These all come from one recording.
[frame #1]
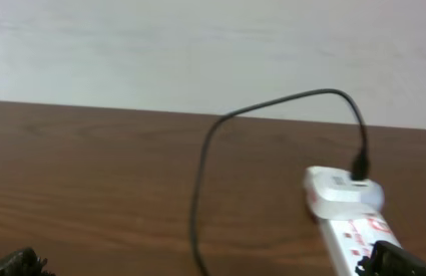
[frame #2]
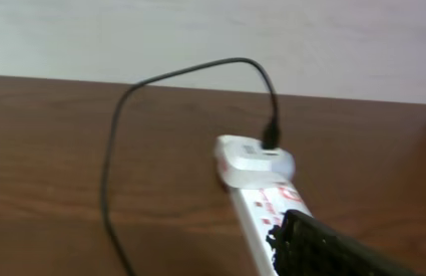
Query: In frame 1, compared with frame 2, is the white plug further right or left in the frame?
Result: right
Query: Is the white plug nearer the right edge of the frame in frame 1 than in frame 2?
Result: yes
